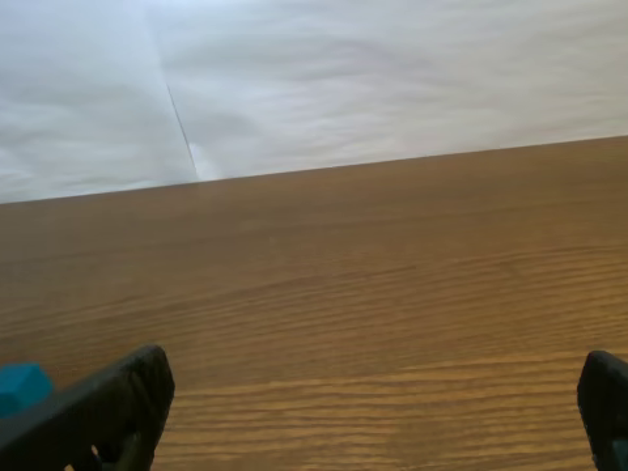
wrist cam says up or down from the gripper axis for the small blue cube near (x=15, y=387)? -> Down.
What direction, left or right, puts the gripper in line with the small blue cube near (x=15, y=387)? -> Left.
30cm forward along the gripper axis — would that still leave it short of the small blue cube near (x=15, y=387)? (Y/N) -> N.
